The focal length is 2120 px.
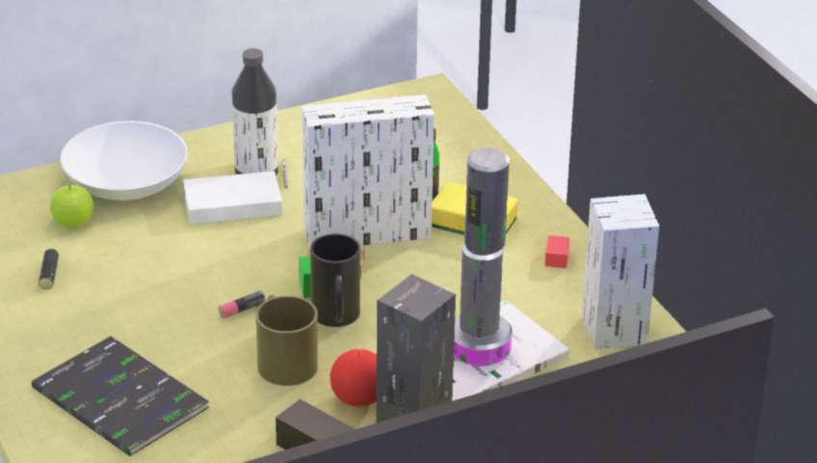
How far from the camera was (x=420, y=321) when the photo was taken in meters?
2.558

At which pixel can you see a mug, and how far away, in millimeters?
(335, 279), 2815 millimeters

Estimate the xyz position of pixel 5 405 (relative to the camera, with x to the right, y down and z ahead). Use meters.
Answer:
(-0.521, 0.225, 2.736)

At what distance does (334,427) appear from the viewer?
2.638m

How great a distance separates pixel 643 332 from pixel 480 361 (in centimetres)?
23.2

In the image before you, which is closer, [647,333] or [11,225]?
[647,333]

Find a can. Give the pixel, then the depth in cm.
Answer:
[480, 293], 273.8 cm

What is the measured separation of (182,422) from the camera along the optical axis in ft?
8.893

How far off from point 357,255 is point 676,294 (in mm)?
785

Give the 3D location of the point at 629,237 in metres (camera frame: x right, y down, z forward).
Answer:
(0.287, 0.008, 2.749)

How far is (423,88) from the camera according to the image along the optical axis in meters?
3.398

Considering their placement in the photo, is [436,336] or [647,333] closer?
[436,336]

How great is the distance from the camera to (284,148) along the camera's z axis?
3.247 meters

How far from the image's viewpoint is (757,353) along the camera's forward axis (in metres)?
2.706

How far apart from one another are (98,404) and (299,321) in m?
0.287

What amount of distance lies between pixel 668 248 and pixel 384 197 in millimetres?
627

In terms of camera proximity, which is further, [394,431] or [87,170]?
[87,170]

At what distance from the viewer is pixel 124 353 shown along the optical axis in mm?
2811

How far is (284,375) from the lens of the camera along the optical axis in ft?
9.078
